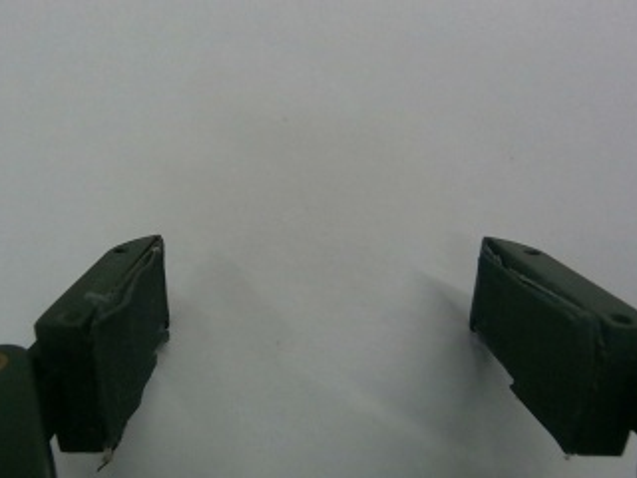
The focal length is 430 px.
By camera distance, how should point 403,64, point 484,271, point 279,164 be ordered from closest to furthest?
1. point 484,271
2. point 279,164
3. point 403,64

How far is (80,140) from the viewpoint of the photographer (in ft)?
0.43

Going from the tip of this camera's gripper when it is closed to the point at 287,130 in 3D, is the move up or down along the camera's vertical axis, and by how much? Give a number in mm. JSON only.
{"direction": "up", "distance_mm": 42}

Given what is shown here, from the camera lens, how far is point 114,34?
0.16m

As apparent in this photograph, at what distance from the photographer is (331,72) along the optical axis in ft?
0.52

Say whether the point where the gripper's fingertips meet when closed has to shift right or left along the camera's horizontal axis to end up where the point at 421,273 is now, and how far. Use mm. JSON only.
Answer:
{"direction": "right", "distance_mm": 29}

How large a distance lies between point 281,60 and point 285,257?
0.08m

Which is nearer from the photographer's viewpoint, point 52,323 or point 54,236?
point 52,323

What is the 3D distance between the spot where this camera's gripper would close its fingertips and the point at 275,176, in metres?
0.04

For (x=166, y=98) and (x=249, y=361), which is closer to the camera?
(x=249, y=361)

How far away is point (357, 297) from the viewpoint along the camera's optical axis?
11.9cm

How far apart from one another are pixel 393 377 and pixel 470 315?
2.7 centimetres

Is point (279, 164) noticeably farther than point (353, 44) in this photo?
No

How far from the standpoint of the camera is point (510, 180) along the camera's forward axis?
0.473ft

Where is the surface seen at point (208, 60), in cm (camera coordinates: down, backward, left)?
(-6.5, -15.5, 4.0)

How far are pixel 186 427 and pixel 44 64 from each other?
134mm

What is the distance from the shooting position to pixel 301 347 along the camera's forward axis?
11.1 centimetres

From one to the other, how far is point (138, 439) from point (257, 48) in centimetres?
13.5

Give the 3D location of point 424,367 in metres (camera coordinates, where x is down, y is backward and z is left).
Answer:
(0.033, -0.112, -0.027)

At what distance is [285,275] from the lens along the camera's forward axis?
119 mm

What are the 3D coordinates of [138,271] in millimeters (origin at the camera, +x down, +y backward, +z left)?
(6, -76, 32)

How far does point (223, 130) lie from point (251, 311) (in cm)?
6.3

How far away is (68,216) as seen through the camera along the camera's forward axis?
120 millimetres

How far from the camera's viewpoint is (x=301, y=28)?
16.9 centimetres

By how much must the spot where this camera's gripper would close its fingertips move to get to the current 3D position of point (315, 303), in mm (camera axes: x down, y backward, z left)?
(11, -4, 1)

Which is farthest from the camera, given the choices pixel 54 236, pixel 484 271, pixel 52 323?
pixel 54 236
